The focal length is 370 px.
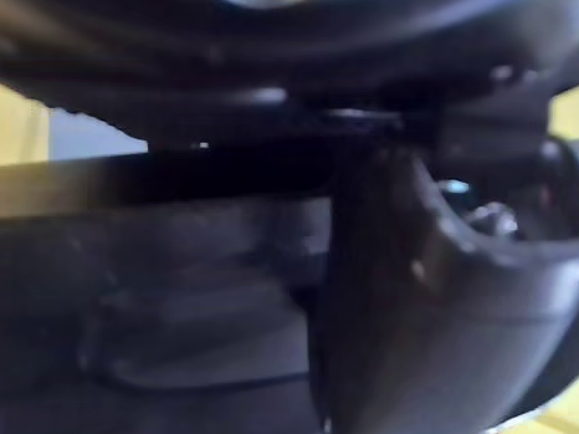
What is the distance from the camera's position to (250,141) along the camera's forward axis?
0.064 metres

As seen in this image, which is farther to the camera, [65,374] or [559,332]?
[65,374]

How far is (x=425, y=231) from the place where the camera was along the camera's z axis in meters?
0.054

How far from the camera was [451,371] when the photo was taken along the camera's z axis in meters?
0.064

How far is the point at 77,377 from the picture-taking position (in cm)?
8.6

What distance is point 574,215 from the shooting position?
5.7 cm

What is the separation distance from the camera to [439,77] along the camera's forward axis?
5.3cm

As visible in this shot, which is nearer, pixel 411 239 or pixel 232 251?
pixel 411 239

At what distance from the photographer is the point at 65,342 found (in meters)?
0.081

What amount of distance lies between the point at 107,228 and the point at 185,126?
2.8cm

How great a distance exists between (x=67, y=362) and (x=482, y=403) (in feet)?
0.288

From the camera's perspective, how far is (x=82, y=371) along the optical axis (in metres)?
0.086

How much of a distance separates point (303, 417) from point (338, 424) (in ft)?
0.081

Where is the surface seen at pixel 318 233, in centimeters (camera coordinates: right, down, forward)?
(0.6, 0.4, 8.0)

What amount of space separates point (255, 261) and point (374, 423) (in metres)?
0.042

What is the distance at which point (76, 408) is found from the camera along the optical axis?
9.0cm

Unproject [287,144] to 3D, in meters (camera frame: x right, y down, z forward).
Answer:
(-0.001, -0.015, 0.078)

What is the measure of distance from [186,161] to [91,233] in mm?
26

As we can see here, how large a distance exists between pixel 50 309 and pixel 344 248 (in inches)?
2.48

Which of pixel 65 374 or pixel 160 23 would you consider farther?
pixel 65 374

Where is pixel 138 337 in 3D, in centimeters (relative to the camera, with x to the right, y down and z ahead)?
(-3.6, 2.8, 8.5)
